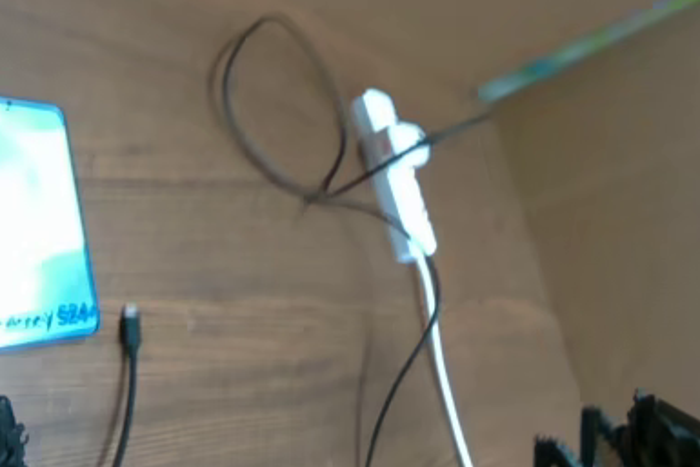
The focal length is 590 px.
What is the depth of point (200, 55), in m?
0.546
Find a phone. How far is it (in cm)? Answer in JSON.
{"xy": [26, 271], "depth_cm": 35.0}
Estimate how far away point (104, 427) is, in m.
0.361
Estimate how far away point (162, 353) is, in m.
0.410
